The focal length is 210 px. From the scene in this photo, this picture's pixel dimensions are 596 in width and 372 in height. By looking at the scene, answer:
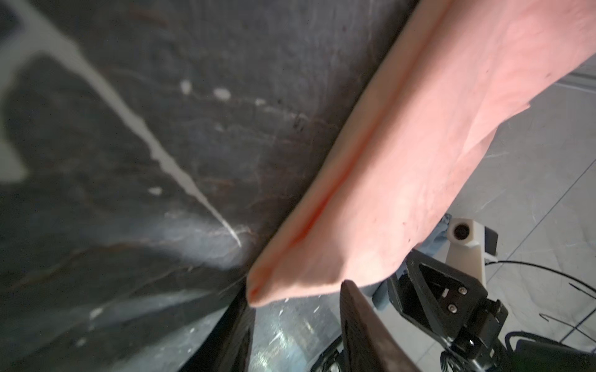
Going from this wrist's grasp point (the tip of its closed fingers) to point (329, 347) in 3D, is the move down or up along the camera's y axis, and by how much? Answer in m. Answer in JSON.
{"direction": "down", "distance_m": 0.256}

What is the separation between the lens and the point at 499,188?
0.586m

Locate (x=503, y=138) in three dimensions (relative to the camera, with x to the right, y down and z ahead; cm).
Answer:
(58.5, -10.2, 59.2)

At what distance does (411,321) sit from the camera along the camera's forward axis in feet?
0.814

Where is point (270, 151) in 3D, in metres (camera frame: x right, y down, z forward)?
(-0.008, -0.007, 0.063)

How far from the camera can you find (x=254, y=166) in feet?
0.201

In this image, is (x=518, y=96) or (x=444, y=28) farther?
(x=518, y=96)

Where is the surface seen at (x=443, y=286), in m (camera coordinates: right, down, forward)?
(0.160, 0.112, 0.228)

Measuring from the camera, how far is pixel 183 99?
0.135ft

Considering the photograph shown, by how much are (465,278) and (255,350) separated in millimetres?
217

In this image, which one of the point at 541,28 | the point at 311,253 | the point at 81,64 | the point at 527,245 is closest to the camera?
the point at 81,64

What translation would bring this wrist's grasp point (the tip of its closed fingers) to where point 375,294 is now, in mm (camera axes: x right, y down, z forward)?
(187, 211, 401)

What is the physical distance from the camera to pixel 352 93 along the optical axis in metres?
0.072

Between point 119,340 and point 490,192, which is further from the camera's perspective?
point 490,192

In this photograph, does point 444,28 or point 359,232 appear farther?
point 359,232

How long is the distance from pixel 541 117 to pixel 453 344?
2.195 ft

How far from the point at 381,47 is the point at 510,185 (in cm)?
75.6

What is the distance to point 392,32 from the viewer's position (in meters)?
0.067

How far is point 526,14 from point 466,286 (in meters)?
0.222

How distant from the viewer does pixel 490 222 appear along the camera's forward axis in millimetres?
589

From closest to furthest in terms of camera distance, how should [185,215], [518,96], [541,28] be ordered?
[185,215] < [541,28] < [518,96]

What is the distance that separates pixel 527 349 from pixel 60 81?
0.380 m

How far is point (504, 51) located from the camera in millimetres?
112

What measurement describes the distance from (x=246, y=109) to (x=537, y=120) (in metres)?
0.831

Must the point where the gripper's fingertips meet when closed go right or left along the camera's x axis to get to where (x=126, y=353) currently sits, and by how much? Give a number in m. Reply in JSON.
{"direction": "left", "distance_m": 0.053}

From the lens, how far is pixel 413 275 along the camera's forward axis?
21.6cm

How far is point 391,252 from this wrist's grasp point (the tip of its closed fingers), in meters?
0.090
